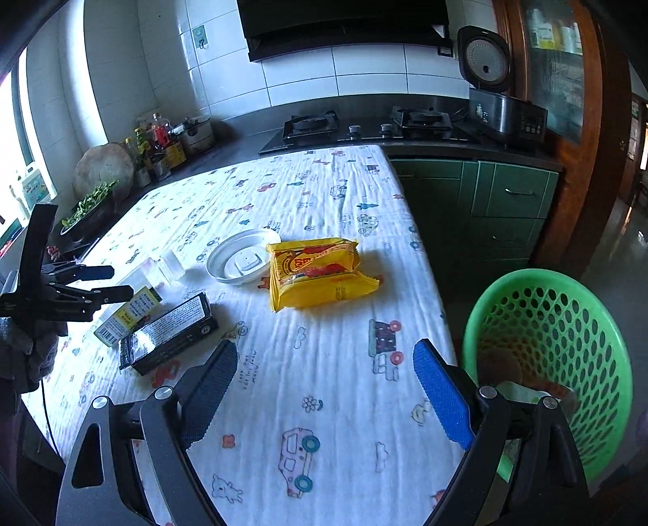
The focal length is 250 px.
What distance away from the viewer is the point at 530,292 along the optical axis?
0.240 m

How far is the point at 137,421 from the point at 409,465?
156mm

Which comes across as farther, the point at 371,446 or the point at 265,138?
the point at 265,138

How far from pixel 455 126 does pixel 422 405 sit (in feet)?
3.486

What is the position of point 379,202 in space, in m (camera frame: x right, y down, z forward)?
(0.085, -0.110, 0.356)

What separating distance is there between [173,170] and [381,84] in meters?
1.007

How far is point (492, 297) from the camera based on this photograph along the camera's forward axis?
22.3 cm

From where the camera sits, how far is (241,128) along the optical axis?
3.422ft

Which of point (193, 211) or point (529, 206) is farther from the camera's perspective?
point (529, 206)

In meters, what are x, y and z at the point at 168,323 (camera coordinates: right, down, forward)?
(-0.158, 0.050, 0.217)

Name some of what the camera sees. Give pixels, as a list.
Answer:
- green perforated basket (567, 343)

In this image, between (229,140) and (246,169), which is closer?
(246,169)

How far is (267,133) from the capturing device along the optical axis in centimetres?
99.6

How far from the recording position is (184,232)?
392mm

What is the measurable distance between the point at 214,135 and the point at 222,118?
10.9 cm

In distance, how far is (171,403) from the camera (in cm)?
6.3

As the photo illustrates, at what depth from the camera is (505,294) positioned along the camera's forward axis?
0.771 ft

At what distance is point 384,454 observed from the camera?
13.1 cm
